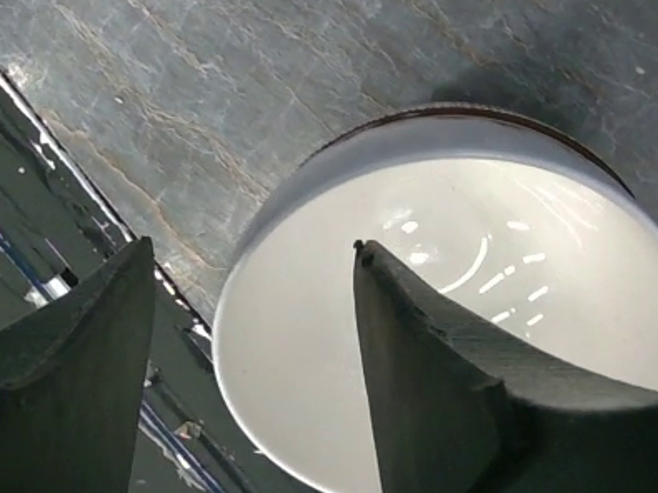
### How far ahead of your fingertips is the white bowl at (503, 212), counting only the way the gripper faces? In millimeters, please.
35 millimeters

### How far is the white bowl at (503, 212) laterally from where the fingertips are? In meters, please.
right 0.074 meters

